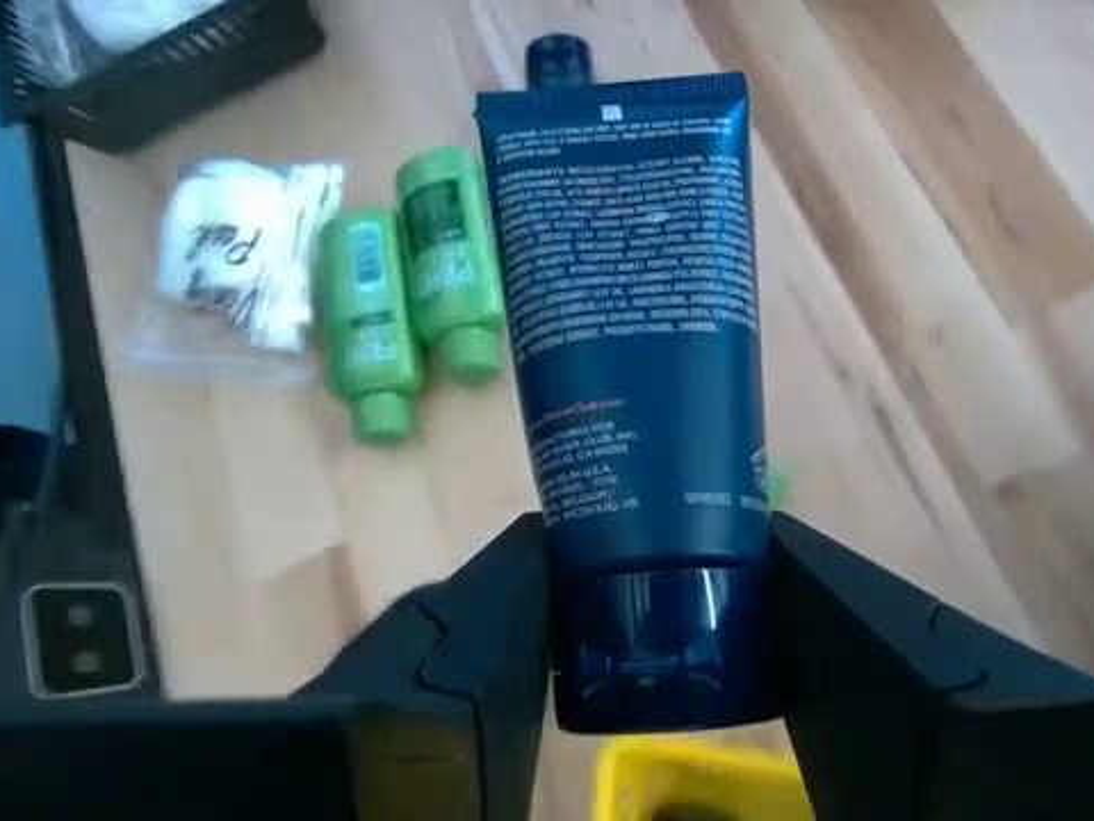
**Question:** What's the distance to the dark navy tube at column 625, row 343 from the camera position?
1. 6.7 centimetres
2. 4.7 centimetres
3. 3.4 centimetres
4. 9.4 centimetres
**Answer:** 4. 9.4 centimetres

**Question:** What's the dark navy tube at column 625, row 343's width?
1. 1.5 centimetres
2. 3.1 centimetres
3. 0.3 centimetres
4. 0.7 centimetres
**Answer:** 2. 3.1 centimetres

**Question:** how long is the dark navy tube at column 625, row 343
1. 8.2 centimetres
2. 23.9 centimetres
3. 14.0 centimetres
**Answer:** 1. 8.2 centimetres

